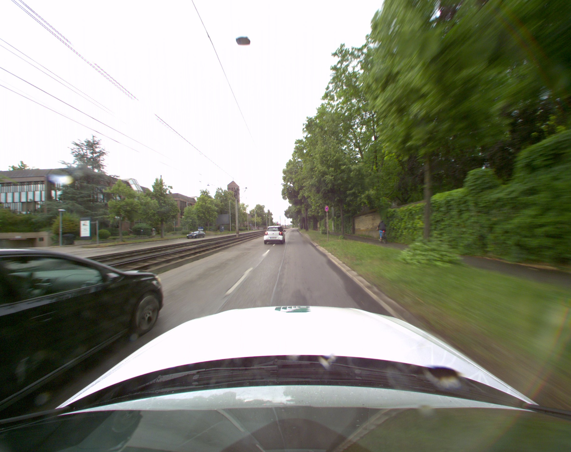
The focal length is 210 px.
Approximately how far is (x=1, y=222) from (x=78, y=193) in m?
20.3

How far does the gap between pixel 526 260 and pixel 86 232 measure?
40.2 metres

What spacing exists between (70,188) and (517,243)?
152 ft

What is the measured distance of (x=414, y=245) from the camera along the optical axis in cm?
686

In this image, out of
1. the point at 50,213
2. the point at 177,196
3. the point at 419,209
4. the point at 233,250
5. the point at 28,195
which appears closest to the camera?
the point at 419,209

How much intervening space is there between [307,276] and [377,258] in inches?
114

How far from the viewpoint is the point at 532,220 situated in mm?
6002

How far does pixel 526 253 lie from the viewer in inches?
256

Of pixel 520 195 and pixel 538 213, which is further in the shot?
pixel 520 195

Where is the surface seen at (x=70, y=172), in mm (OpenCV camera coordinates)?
(-32176, -7558, 31408)

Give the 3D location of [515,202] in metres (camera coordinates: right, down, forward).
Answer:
(7.14, -0.69, 6.76)

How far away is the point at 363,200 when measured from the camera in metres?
15.3

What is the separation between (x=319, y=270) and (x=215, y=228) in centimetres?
7067

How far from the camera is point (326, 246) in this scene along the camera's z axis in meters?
13.4

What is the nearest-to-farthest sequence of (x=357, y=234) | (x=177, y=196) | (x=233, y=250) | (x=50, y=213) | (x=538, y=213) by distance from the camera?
(x=538, y=213) → (x=233, y=250) → (x=357, y=234) → (x=50, y=213) → (x=177, y=196)

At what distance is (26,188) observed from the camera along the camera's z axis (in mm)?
37965

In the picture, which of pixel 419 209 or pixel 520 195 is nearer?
pixel 520 195

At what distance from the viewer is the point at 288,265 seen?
833cm

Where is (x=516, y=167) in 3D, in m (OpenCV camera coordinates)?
(7.68, -1.90, 7.25)

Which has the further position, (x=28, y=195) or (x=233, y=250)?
(x=28, y=195)

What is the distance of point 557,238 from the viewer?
565 cm

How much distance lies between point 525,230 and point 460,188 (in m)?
4.01

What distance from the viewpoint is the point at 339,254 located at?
31.9 feet
